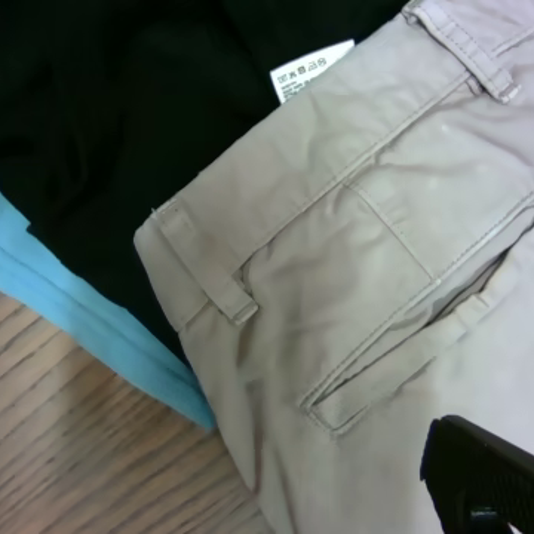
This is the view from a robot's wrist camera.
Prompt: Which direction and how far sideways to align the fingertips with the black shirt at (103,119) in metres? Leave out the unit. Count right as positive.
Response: -0.039

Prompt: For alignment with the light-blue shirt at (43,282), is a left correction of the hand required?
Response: yes

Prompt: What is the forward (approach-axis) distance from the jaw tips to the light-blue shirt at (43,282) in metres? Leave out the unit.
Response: 0.121

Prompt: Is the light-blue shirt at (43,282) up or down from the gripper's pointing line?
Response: down

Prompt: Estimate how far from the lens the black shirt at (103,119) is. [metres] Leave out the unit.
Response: 0.189

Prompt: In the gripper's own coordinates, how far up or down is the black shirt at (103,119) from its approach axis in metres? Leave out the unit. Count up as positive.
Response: 0.045

